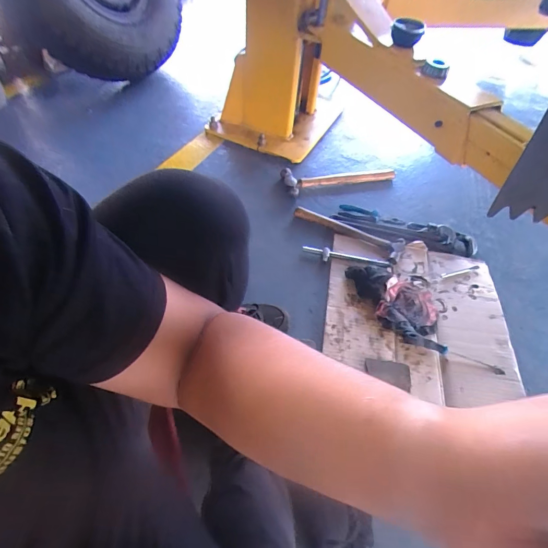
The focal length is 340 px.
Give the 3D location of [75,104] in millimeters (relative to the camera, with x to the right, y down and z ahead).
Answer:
(-818, -701, 1416)

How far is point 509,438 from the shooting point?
0.14 metres

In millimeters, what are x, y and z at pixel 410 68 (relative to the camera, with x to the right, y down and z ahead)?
(302, -455, 758)

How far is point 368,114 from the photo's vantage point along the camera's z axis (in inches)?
55.64

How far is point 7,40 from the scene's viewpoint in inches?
58.89

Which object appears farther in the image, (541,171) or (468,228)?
(468,228)

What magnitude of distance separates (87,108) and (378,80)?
1.16 m

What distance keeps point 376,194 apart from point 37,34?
134.3 cm

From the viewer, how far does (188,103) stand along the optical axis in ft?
4.71

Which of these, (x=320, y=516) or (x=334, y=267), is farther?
(x=334, y=267)

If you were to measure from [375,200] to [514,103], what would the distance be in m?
1.33

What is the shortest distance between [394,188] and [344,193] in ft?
0.60

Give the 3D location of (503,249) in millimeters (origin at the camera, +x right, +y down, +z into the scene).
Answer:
(700, -74, 1048)

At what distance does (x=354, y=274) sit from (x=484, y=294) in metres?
0.35

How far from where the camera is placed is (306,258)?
38.12 inches

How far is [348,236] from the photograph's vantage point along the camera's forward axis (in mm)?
1003

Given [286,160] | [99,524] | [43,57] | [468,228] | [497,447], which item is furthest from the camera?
[43,57]

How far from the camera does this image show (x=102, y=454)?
0.36 m

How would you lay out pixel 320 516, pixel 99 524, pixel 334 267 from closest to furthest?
pixel 99 524, pixel 320 516, pixel 334 267

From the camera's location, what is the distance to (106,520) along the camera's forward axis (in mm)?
346

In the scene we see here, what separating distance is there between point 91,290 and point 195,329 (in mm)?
95

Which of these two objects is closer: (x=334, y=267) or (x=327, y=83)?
(x=334, y=267)

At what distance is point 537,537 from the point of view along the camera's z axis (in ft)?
0.46
